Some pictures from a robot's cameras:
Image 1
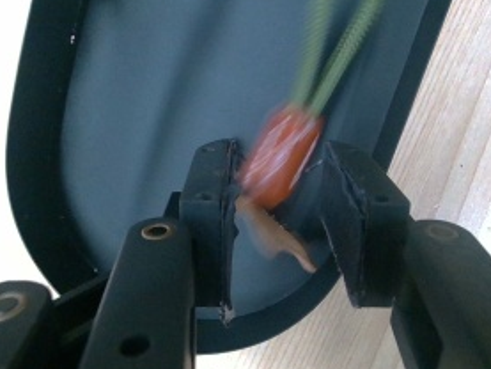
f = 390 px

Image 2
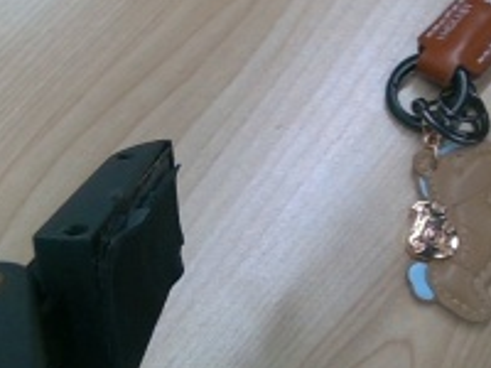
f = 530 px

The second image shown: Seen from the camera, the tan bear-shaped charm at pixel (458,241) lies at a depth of 16.1cm.
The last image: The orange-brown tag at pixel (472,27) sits 17.2cm from the camera.
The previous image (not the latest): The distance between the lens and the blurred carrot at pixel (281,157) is 16.2cm.
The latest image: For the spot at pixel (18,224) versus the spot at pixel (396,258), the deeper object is the spot at pixel (18,224).
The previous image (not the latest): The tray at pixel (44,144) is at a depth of 18.1cm.
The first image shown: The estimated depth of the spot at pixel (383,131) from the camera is 16.9cm.
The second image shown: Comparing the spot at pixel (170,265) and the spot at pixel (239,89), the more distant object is the spot at pixel (239,89).
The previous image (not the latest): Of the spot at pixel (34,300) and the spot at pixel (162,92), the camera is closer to the spot at pixel (34,300).
